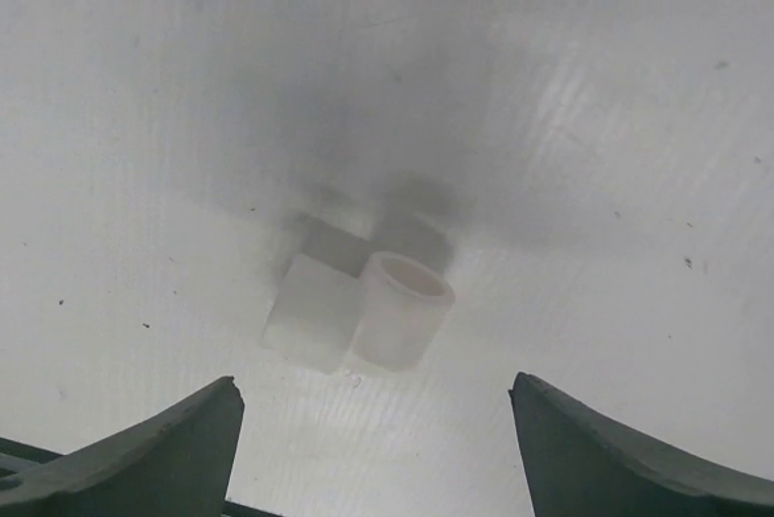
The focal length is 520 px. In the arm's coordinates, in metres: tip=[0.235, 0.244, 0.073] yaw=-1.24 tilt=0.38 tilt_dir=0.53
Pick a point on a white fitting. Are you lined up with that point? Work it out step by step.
White fitting: at (408, 298)
Where the gripper would land: (386, 324)
Offset right in the picture ≈ 0.008 m
Offset up in the picture ≈ 0.008 m
Picture right, in the arm's axes = (cos(yaw), sin(yaw)) = (cos(-1.24), sin(-1.24)) = (0.325, -0.946)
Picture up, in the arm's axes = (-sin(yaw), cos(yaw)) = (0.946, 0.325)
Move = offset right × picture right + offset up × picture up = 0.008 × (0.325, -0.946) + 0.008 × (0.946, 0.325) = (0.010, -0.005) m
New position = tip + move = (0.235, 0.244) + (0.010, -0.005) = (0.245, 0.239) m
Distance to move = √(0.010² + (-0.005)²) = 0.011 m
Lined up (within 0.02 m)? 0.011 < 0.02, so yes
